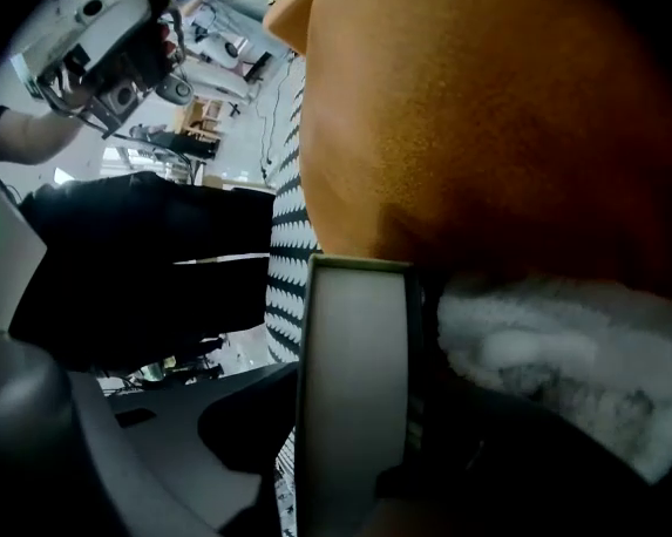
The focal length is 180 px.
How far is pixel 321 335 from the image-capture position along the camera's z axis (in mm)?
77

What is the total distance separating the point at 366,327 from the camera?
0.08m

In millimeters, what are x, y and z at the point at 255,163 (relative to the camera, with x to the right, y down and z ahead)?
(-535, -701, 1027)

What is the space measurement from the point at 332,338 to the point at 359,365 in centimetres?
1.7

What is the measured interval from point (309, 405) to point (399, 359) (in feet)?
0.15

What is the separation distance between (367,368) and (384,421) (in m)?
0.03

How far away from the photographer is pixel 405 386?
0.07 meters

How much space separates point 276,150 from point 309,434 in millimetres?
1146

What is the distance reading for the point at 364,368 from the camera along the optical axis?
70mm

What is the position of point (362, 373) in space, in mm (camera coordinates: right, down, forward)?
(12, 46, 70)

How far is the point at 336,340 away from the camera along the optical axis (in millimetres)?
76

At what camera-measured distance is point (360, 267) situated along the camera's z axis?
0.279 ft

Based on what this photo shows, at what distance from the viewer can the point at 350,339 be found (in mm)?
76

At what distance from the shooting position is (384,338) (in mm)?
75

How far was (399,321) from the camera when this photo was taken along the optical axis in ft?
0.26

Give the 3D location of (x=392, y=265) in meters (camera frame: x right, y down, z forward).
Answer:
(0.027, -0.001, 0.082)

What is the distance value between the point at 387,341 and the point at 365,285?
0.093 ft

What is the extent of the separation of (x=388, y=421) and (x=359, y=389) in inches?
0.83
